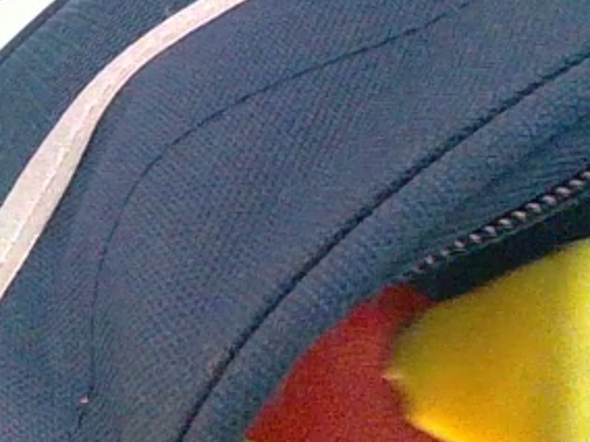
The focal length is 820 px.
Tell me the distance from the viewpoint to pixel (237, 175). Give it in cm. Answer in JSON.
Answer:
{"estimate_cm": 10}
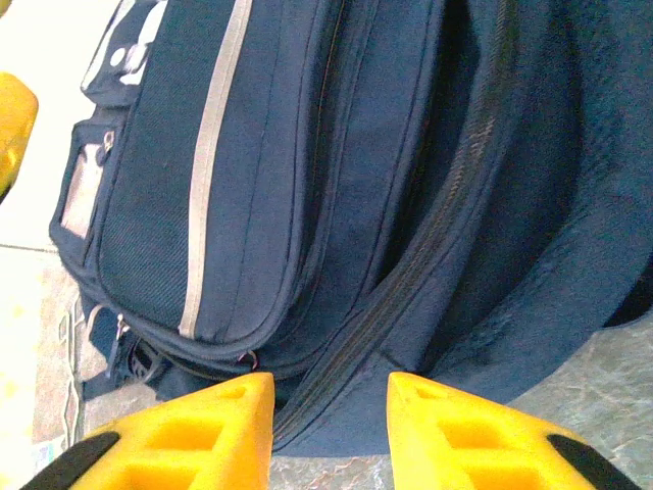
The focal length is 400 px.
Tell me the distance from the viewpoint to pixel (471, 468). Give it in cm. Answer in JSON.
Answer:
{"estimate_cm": 6}
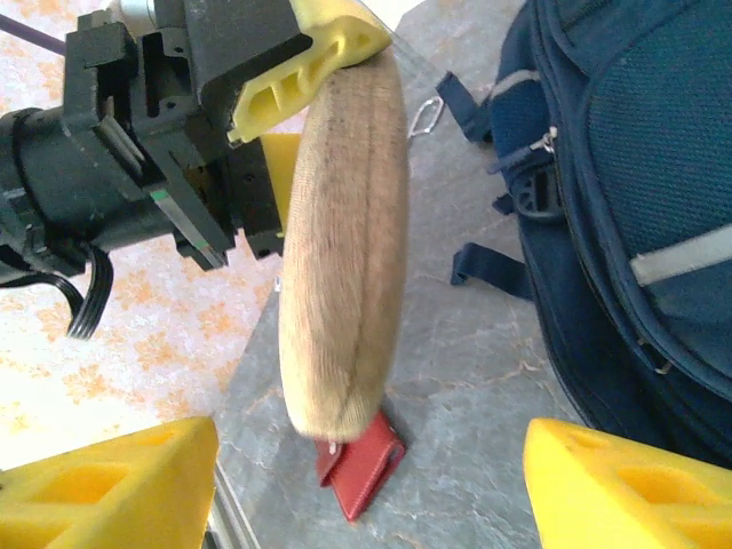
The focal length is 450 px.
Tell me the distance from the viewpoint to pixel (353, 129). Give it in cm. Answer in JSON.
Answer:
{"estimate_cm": 13}
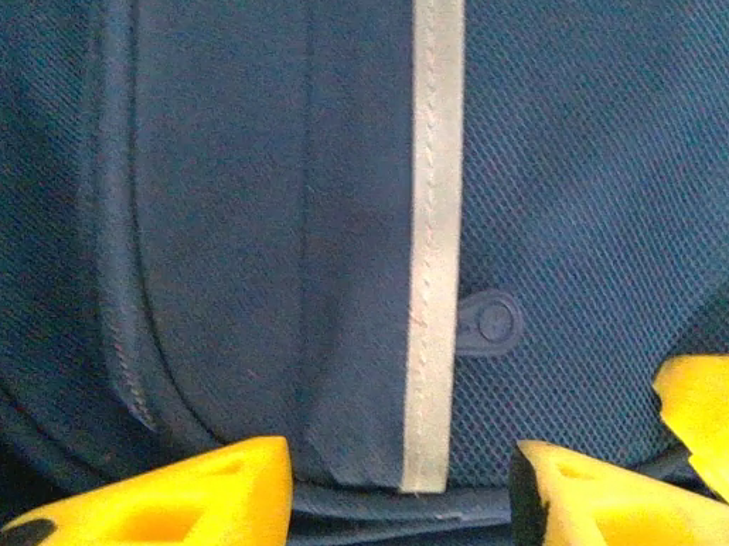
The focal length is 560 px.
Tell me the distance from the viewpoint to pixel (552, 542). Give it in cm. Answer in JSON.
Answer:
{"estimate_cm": 7}
